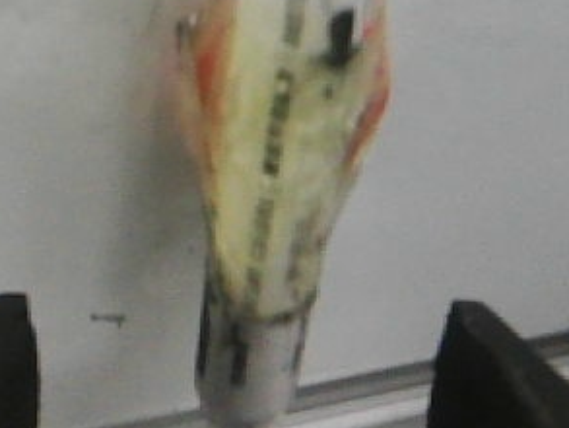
Let me know the depth of point (544, 18). I need it in cm. Leave out the unit. Answer: 14.4
Let me know the depth of point (212, 84). I need it in cm. Leave out the unit. Answer: 11.2
Let me know the depth of point (523, 47). I need it in cm. Leave out the unit. Answer: 14.6
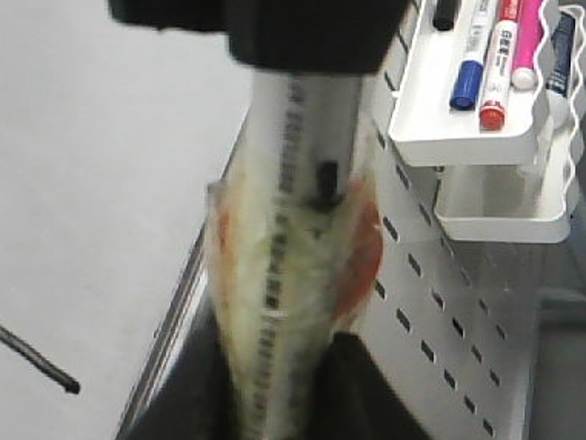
Let me know the depth of point (528, 336). I need it in cm. Leave out the unit. Answer: 70.3
Let me know the depth of point (226, 199). I need it in cm. Leave out the unit. Answer: 10.4
Let me know the depth of point (219, 188). I need it in cm. Leave out the unit. Answer: 10.8
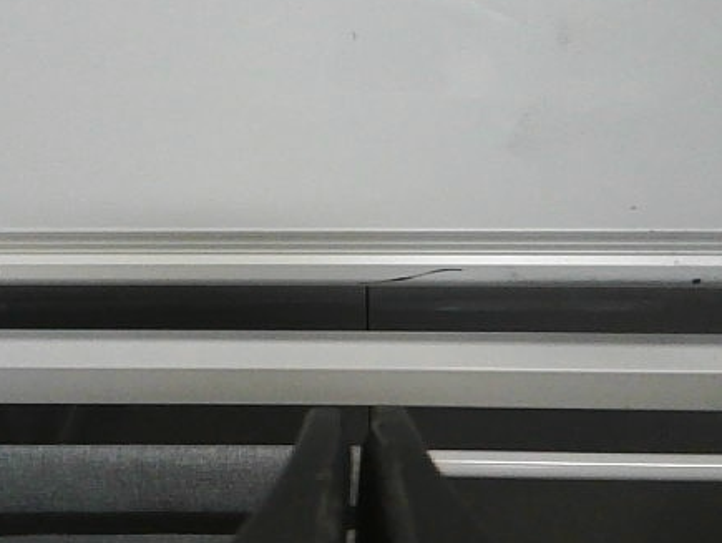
Let me know the depth of point (233, 479). I need it in cm. Leave out the unit. Answer: 33.2
Let me know the depth of point (20, 29). I need it in cm. Leave out the unit. Answer: 22.2
Let me know the depth of point (34, 73). I need it in cm. Leave out the unit. Answer: 23.0
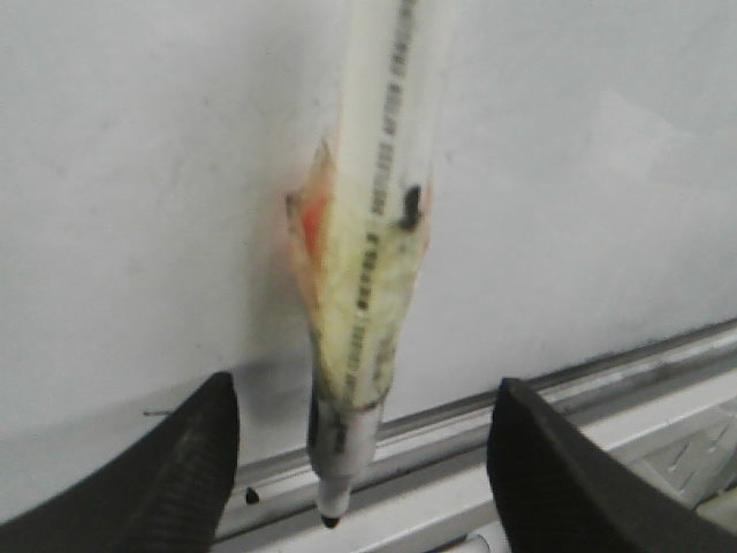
Let me know the depth of point (714, 201). I need it in cm. Leave out the unit. Answer: 18.0
Let me know the depth of point (461, 404). I need it in cm. Leave out the unit. Answer: 17.5
Let me know the depth of point (168, 43). I need it in cm. Leave out the unit. Answer: 8.3
